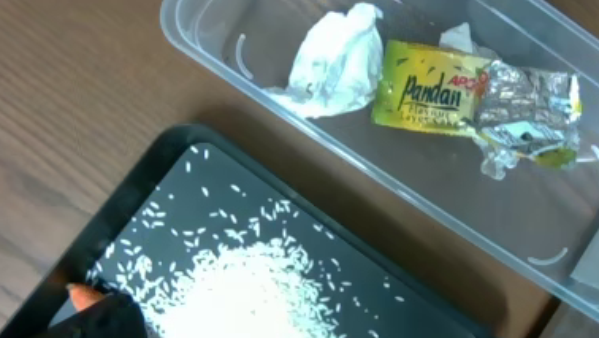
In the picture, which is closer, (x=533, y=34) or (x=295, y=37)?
(x=533, y=34)

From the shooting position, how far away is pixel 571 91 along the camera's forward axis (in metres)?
0.278

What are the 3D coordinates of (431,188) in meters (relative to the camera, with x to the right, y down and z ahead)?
(0.095, 0.014, 0.360)

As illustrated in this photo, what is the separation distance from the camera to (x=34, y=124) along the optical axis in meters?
0.365

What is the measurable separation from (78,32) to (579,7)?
36.3 cm

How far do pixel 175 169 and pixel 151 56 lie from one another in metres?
0.079

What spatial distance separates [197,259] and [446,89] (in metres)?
0.197

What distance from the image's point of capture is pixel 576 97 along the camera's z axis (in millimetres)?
278

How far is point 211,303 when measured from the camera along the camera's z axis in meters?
0.359

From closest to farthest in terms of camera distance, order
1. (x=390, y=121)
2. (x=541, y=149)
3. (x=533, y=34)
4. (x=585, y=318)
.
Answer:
1. (x=541, y=149)
2. (x=533, y=34)
3. (x=390, y=121)
4. (x=585, y=318)

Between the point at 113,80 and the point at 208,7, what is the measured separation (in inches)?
4.06

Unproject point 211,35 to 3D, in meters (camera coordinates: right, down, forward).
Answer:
(-0.054, -0.084, 0.333)

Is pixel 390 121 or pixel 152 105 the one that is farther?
pixel 152 105

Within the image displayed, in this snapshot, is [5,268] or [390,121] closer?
[390,121]

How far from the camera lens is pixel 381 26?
14.24 inches

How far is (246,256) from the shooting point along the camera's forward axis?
0.359 metres

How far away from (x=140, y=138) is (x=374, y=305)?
195 millimetres

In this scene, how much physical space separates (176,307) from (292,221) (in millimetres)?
93

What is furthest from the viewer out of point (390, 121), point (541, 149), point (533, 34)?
point (390, 121)

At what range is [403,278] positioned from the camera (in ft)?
1.167

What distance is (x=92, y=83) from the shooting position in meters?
0.365

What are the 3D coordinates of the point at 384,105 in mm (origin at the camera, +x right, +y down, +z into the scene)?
(56, -42, 334)

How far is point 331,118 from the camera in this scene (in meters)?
0.360
